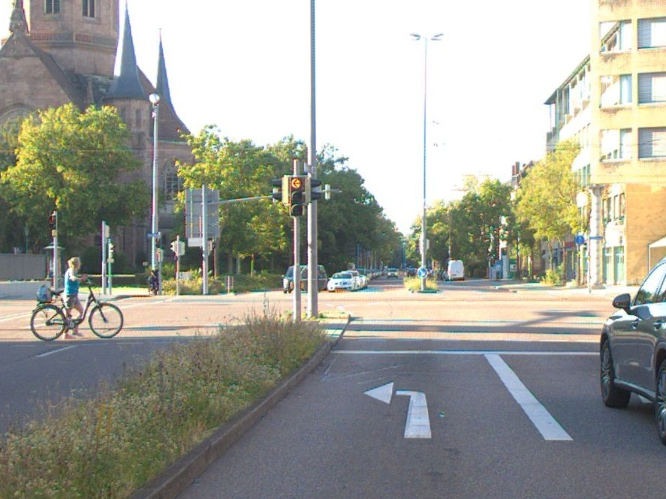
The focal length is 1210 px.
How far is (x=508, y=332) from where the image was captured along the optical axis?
2533cm

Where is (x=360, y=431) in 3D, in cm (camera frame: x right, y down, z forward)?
(24, 157, 1093)

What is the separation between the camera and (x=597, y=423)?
11553 millimetres

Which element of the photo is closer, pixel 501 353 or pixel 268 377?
pixel 268 377

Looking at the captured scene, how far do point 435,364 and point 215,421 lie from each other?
7943 millimetres

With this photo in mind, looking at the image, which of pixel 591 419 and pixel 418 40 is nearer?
pixel 591 419

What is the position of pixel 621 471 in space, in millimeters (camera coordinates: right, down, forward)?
(2151, 1580, 8922)

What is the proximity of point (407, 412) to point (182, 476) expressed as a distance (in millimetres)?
4712

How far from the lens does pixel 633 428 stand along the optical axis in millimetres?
11246

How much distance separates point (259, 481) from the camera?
8.50m

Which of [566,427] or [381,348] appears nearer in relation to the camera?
[566,427]

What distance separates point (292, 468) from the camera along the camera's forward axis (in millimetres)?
9033

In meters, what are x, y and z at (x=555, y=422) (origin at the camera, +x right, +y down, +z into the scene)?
(2.15, 1.60, 11.58)

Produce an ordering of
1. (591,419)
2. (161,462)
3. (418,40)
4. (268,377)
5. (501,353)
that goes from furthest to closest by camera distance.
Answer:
(418,40) → (501,353) → (268,377) → (591,419) → (161,462)

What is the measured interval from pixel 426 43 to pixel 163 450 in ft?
214

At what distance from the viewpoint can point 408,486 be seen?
27.4 ft

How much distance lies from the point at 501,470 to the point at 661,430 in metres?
2.80

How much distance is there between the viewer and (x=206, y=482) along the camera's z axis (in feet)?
27.5

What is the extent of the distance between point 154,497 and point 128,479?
0.34 m

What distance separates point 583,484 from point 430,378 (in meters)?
7.67

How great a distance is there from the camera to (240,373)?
13.2m

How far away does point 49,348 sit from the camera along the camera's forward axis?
23.6 m

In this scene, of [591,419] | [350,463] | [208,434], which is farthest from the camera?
[591,419]
